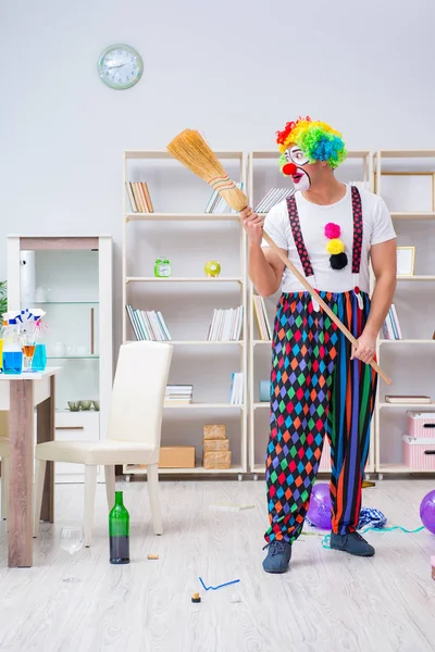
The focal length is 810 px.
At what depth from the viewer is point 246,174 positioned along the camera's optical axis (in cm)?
484

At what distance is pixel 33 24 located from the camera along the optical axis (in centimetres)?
491

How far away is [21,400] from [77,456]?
0.41 m

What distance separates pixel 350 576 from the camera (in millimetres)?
2613

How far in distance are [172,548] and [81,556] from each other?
0.35m

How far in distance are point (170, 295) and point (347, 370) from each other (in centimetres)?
229

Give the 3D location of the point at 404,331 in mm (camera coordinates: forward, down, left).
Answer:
(4934, 37, -1142)

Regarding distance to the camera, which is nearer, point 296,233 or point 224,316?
point 296,233

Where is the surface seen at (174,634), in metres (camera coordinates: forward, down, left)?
(2.09, 0.80, 0.11)

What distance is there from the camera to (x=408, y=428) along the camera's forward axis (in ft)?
15.8

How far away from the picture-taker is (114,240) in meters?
4.92

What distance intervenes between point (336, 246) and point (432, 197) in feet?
7.62

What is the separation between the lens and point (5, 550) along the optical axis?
2957 mm

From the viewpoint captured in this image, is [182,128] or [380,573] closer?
[380,573]

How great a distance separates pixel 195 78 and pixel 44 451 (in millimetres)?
2714

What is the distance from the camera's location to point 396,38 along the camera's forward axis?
16.3ft

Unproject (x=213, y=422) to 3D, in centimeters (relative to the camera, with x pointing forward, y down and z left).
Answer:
(491, 59, 2)

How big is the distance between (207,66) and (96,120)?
0.75 metres

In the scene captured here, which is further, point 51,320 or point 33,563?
point 51,320

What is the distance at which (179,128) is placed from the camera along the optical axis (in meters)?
4.93

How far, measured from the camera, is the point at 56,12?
491 centimetres
